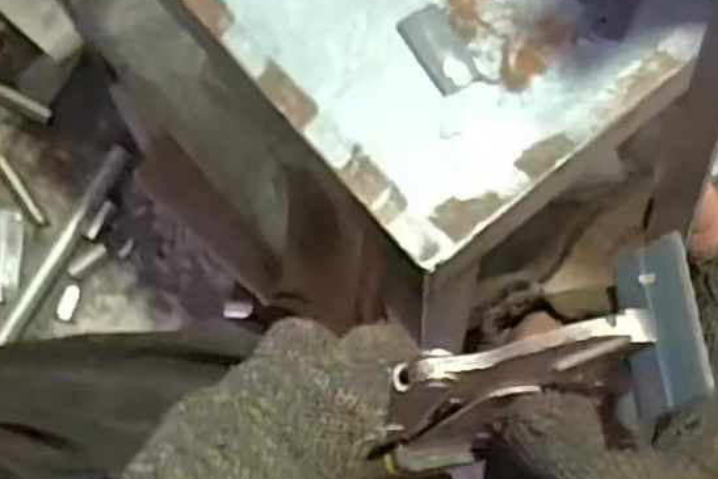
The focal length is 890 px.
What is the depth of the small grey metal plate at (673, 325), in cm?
24.7
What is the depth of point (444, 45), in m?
0.46
